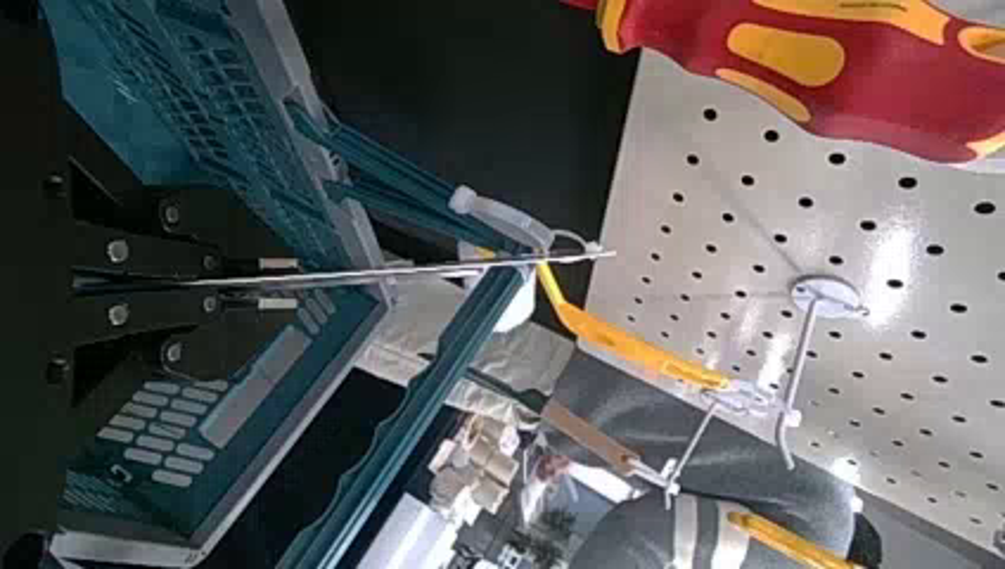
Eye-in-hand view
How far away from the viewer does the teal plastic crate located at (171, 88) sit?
27.8 cm
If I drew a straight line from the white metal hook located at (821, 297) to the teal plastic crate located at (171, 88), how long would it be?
37.8 cm
